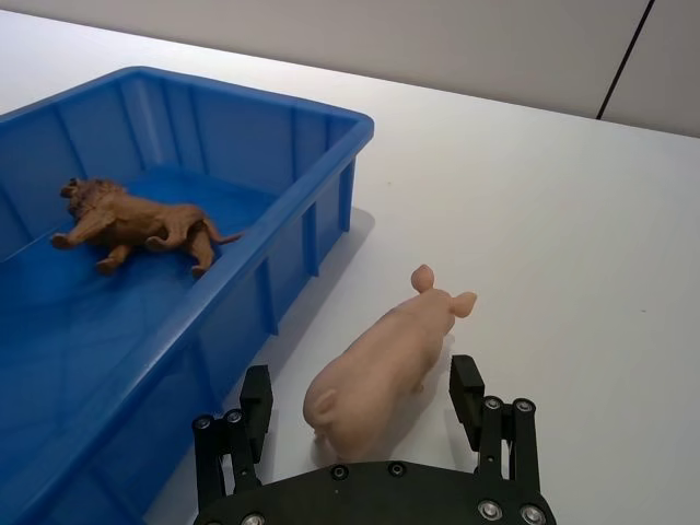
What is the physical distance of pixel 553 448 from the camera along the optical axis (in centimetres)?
18.7

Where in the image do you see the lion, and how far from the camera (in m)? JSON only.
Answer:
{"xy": [137, 224], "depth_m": 0.236}

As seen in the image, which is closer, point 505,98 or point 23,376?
point 23,376

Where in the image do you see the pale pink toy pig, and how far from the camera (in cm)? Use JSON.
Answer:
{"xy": [383, 373], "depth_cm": 14.7}

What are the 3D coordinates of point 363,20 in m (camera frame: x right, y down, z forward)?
(0.017, -0.271, 0.477)

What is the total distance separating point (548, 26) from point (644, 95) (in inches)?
4.77

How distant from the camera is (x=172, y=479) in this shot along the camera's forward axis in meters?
0.17

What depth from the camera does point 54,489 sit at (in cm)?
9.8

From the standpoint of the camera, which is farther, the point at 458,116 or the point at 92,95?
the point at 458,116

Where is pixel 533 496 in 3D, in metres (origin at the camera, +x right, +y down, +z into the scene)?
(0.045, 0.057, 0.104)

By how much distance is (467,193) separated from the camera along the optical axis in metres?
0.34

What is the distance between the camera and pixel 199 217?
250mm

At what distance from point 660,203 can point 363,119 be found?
256mm

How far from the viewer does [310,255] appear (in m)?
0.24

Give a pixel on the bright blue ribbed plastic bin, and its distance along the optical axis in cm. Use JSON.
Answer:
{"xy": [289, 253], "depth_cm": 20.9}

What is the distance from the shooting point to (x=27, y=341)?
0.21m

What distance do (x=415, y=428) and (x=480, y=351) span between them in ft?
0.19

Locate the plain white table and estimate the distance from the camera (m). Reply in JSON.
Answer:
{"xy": [548, 219], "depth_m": 0.314}

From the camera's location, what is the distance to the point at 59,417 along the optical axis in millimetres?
184

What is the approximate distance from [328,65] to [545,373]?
0.44 metres

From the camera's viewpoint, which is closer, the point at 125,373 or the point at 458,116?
the point at 125,373
